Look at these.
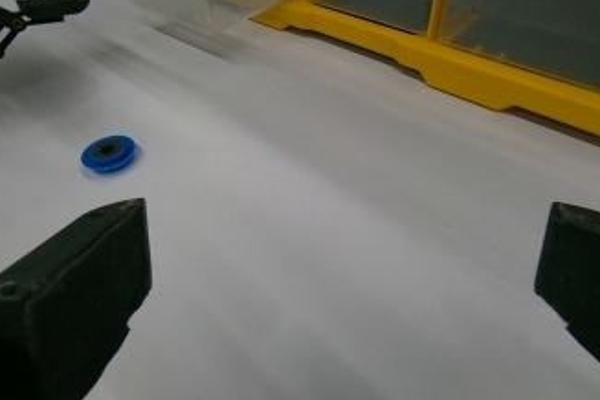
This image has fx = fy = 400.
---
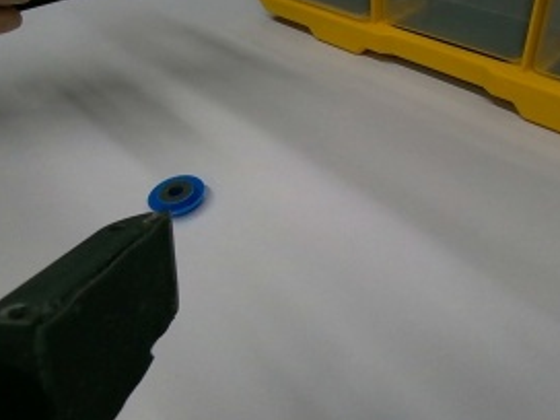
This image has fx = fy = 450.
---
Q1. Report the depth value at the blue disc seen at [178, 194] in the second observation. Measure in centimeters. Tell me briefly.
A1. 23.6 cm, roughly.

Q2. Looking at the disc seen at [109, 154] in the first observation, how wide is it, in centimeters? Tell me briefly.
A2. 2.9 cm or so.

